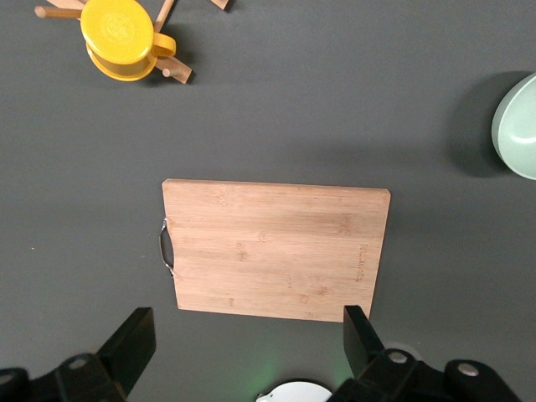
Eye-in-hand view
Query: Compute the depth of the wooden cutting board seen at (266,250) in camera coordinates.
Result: 19.8 inches.
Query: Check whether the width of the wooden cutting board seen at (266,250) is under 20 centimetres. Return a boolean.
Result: False
